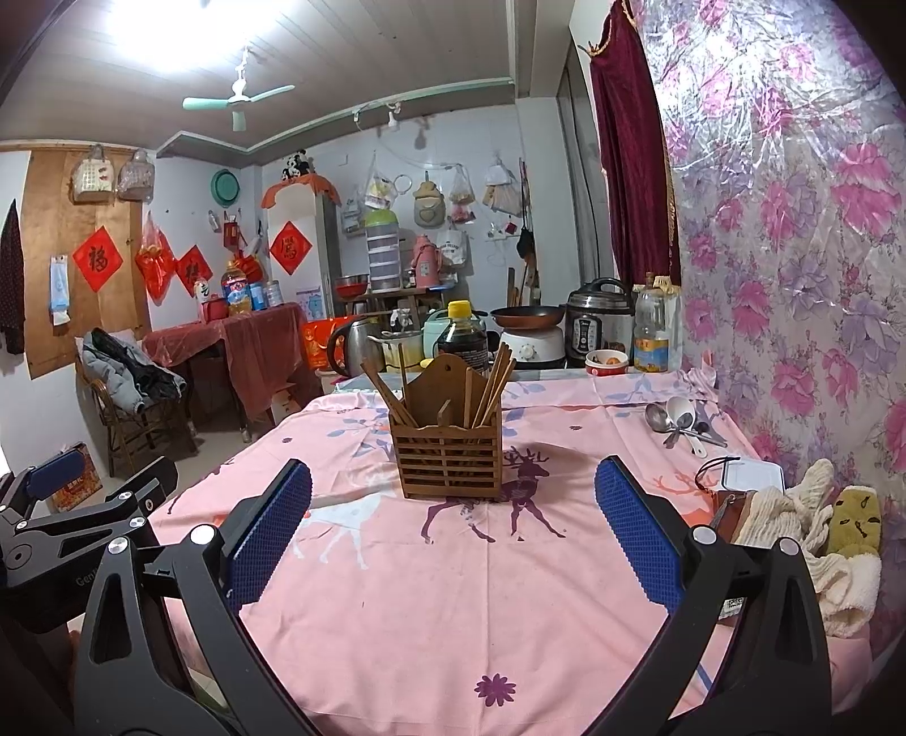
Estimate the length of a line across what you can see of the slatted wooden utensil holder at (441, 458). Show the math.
True size ≈ 20.1 cm
Opposite edges: (445, 355), (445, 496)
Size in pixels = 496 − 355 = 141 px
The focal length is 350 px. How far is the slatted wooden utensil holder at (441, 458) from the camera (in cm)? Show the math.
Distance from the camera = focal length × true size / size in pixels = 350 × 20.1 / 141 = 49.9 cm
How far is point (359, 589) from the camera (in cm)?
31.2
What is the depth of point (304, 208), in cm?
238.9
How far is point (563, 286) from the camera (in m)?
2.387
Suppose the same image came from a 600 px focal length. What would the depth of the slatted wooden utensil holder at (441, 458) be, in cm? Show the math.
Distance from the camera = focal length × true size / size in pixels = 600 × 20.1 / 141 = 85.5 cm
